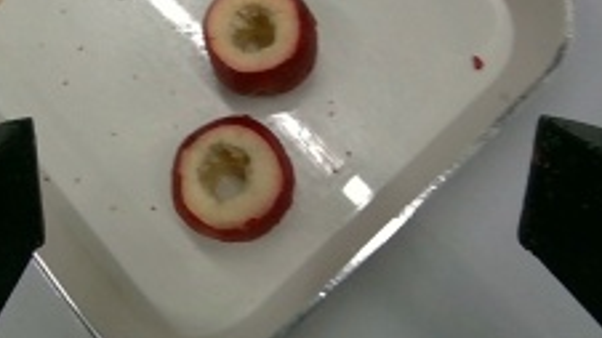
[request] distance camera the cored fruit located at [235, 176]
[millimeters]
[reply] In camera coordinates, the cored fruit located at [235, 176] has a depth of 140 mm.
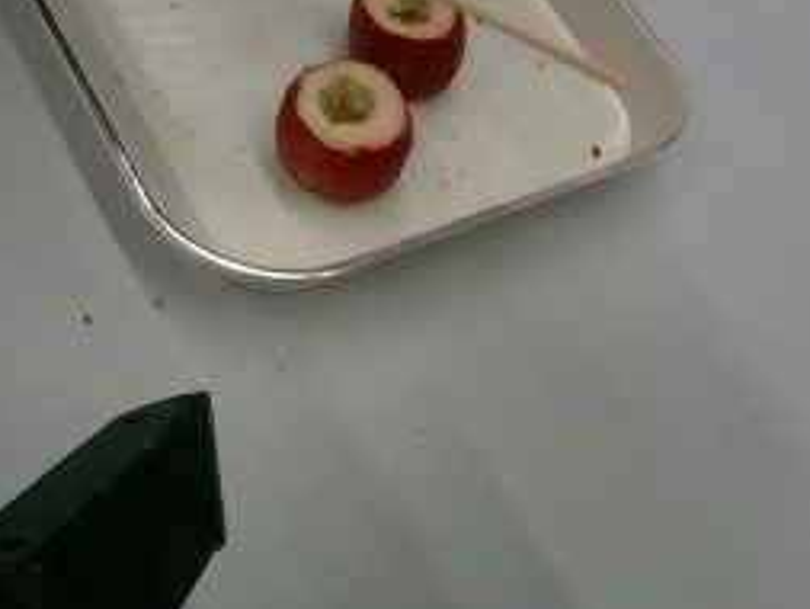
[request] distance camera the cored fruit located at [344, 120]
[millimeters]
[reply] In camera coordinates, the cored fruit located at [344, 120] has a depth of 156 mm.
